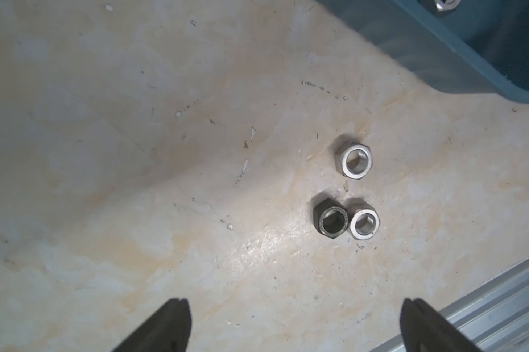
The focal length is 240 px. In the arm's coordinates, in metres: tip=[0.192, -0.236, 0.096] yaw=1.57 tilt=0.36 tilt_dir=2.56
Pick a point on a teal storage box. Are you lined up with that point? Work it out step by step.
Teal storage box: at (459, 50)
Where the gripper would land: (264, 220)
Gap right in the image: about 0.083 m
Gap up in the image: about 0.096 m
Image right, in the arm's axes = (cos(yaw), sin(yaw)) = (cos(1.57), sin(1.57)) = (0.001, 1.000)
Image up, in the arm's axes = (-sin(yaw), cos(yaw)) = (-1.000, 0.001)
Move = gap right * image right + gap up * image up = 0.083 * (0.001, 1.000) + 0.096 * (-1.000, 0.001) = (-0.096, 0.083) m
Target = tip + move = (0.192, -0.236) + (-0.096, 0.083) = (0.096, -0.153) m
Distance to move = sqrt((-0.096)^2 + 0.083^2) = 0.127 m
Lined up (within 0.02 m)? 0.127 >= 0.02, so no
